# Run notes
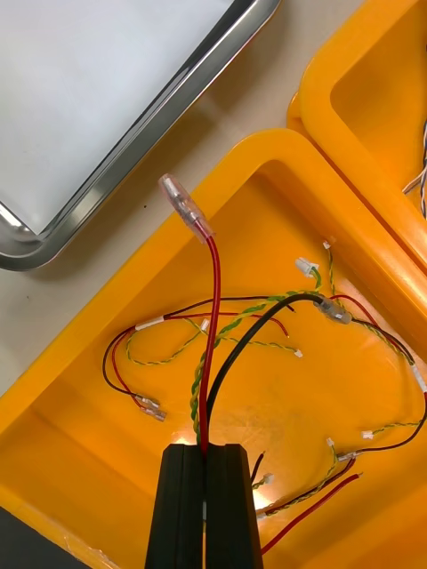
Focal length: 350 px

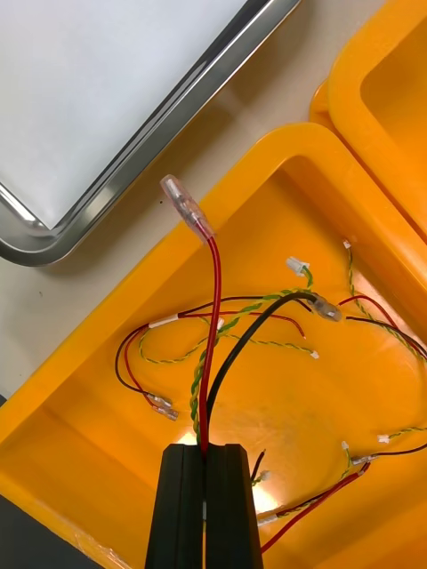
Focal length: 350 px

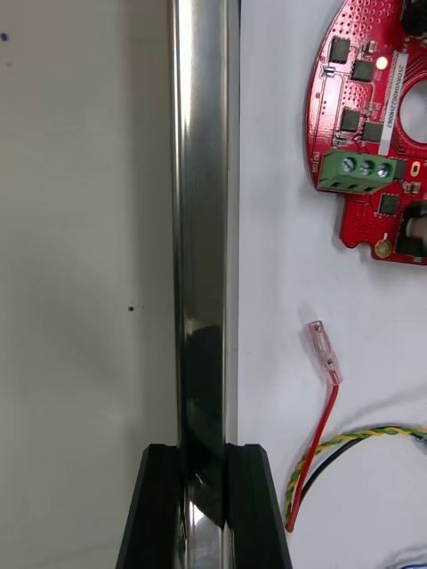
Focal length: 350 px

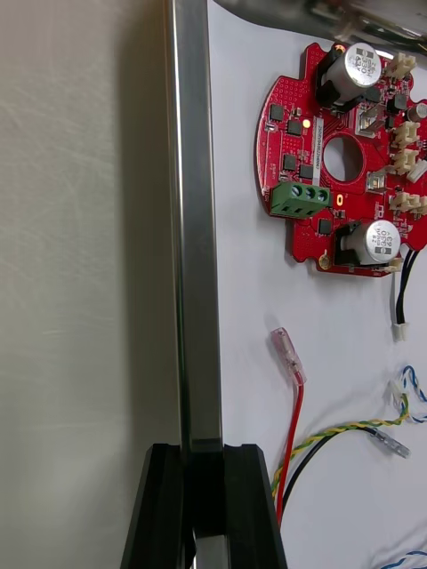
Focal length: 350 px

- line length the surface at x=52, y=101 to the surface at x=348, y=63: 120 millimetres
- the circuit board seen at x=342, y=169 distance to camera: 171 millimetres
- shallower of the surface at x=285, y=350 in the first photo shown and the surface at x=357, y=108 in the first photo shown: the surface at x=357, y=108 in the first photo shown
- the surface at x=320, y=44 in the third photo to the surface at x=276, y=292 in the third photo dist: 79 millimetres
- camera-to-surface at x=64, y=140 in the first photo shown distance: 232 millimetres
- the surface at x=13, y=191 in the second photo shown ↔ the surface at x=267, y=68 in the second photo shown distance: 186 millimetres
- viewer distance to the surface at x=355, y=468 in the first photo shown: 306 millimetres
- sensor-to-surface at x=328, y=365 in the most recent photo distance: 170 millimetres
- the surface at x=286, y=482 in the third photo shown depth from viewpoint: 142 millimetres
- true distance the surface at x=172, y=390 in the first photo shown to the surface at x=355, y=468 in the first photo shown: 177 millimetres
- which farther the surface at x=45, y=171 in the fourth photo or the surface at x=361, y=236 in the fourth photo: the surface at x=361, y=236 in the fourth photo
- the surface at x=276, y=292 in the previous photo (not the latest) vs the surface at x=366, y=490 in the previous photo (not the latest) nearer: the surface at x=276, y=292 in the previous photo (not the latest)
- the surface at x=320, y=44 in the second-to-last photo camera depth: 107 millimetres
